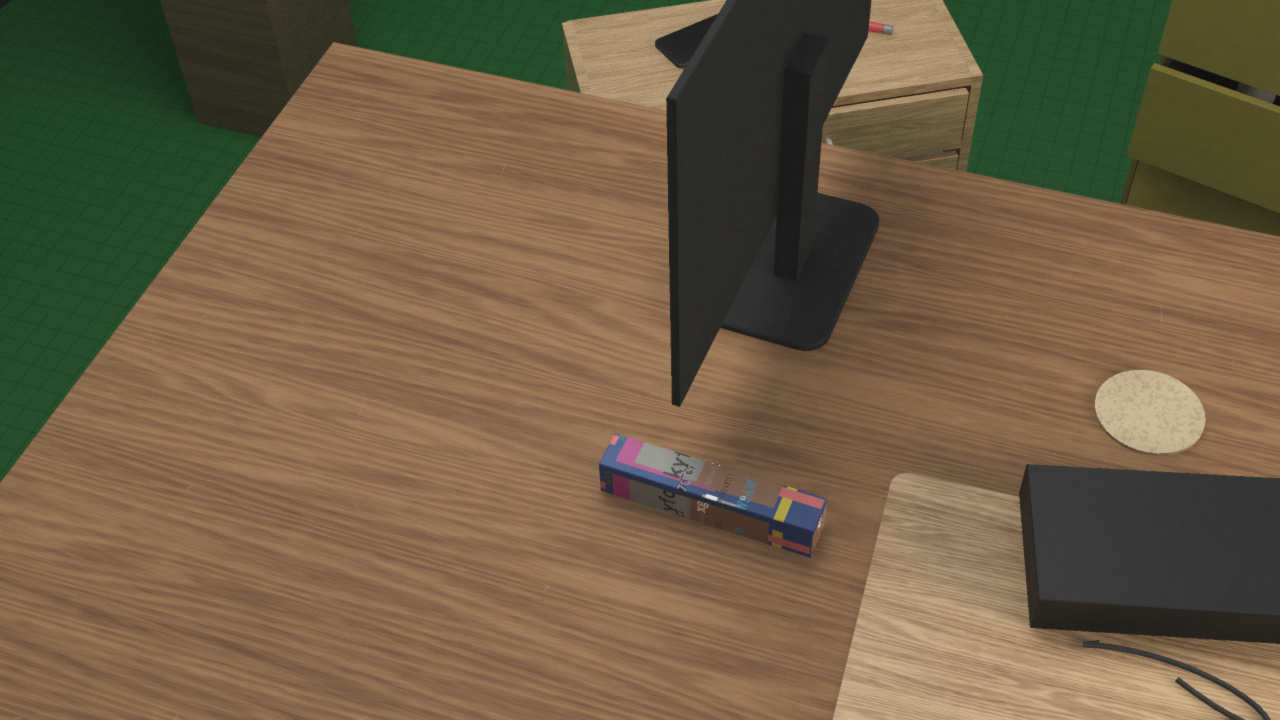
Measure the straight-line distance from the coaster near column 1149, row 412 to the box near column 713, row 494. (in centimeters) 44 centimetres.
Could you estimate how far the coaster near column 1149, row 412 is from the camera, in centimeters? 150 centimetres.
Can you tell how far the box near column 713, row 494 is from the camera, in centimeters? 140 centimetres.
